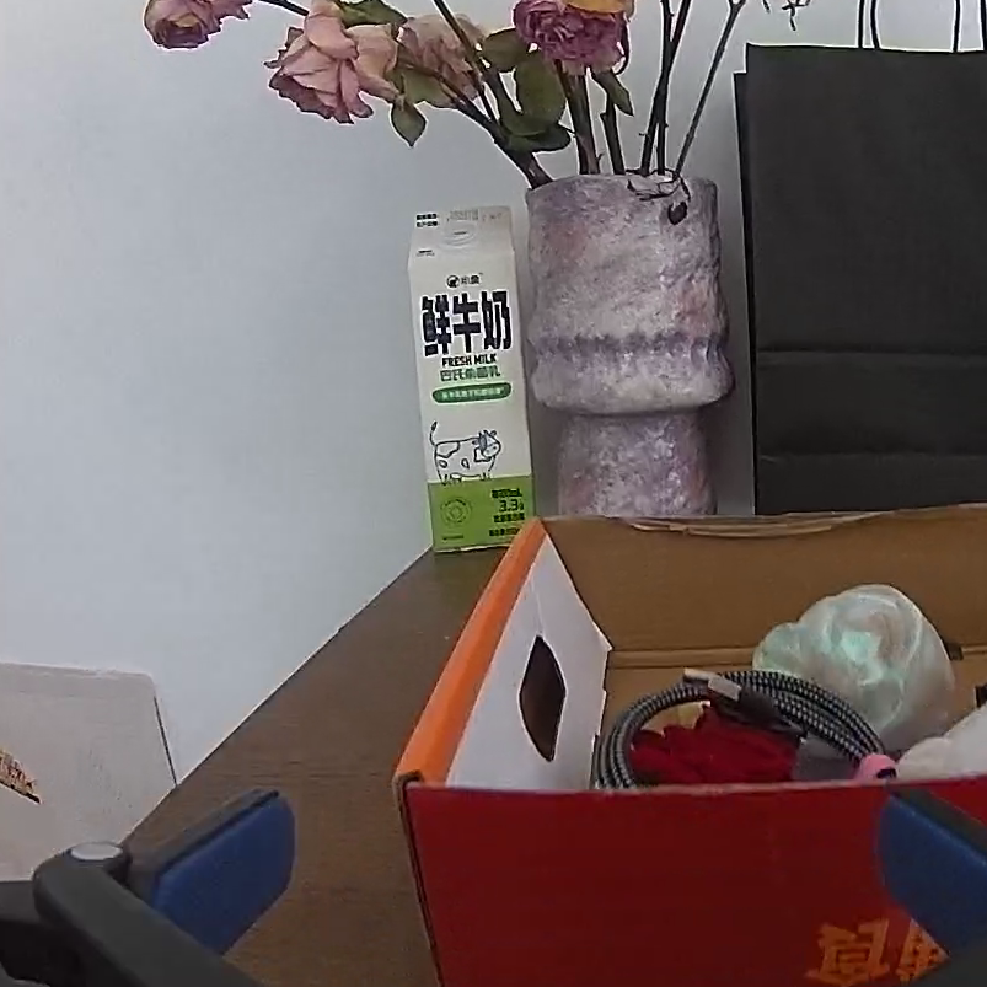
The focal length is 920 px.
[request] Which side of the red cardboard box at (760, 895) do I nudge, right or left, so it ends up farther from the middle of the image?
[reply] left
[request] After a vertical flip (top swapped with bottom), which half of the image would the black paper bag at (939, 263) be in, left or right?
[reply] right
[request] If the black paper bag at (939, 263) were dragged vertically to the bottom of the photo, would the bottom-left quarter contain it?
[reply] no
